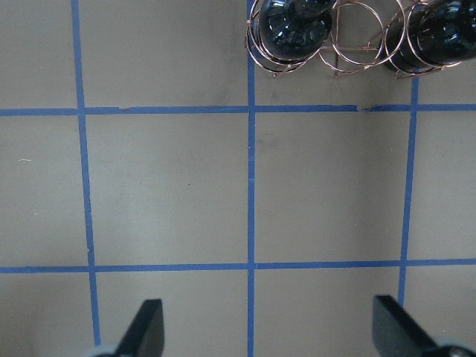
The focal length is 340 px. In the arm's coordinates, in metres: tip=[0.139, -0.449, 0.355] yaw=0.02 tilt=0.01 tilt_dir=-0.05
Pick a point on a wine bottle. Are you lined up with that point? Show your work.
Wine bottle: pixel (294, 26)
Spot straight below the gripper: (245, 194)
Gap right in the image ~ 0.043 m
Gap up in the image ~ 0.179 m
Image right, in the arm's axes = (cos(yaw), sin(yaw)) = (cos(0.02), sin(0.02)) = (1.000, 0.020)
Image up, in the arm's axes = (-sin(yaw), cos(yaw)) = (-0.020, 1.000)
Move = gap right * image right + gap up * image up = 0.043 * (1.000, 0.020) + 0.179 * (-0.020, 1.000) = (0.039, 0.180) m
New position = tip + move = (0.139, -0.449) + (0.039, 0.180) = (0.178, -0.269) m
Length of the move = sqrt(0.039**2 + 0.180**2) = 0.184 m
Lined up (within 0.02 m)? 0.184 >= 0.02, so no
